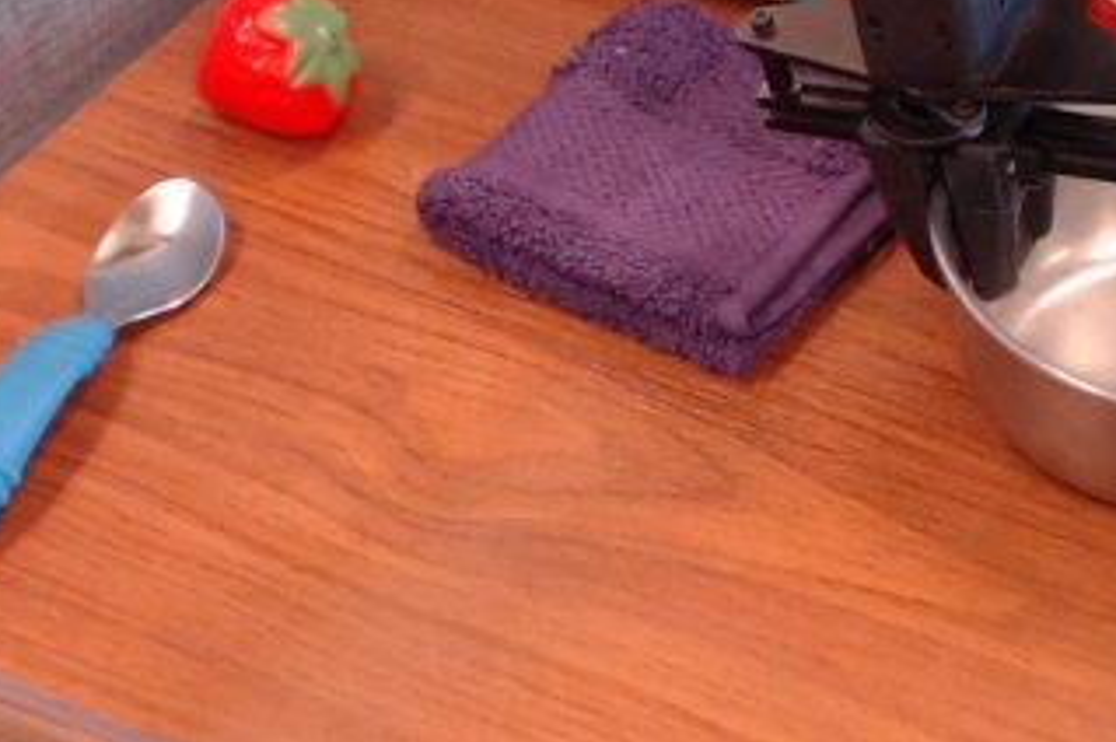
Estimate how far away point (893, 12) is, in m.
0.447
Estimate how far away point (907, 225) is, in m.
0.495
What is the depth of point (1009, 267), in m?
0.490
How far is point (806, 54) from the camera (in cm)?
47.5
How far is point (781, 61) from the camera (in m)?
0.492
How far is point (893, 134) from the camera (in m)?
0.476
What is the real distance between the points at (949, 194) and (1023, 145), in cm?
3.6
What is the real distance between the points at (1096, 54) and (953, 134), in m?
0.041
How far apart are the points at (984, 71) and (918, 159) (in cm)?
3.3
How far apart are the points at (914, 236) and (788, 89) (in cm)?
4.5
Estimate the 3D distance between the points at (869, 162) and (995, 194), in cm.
3.1
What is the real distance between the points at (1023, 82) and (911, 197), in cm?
4.6
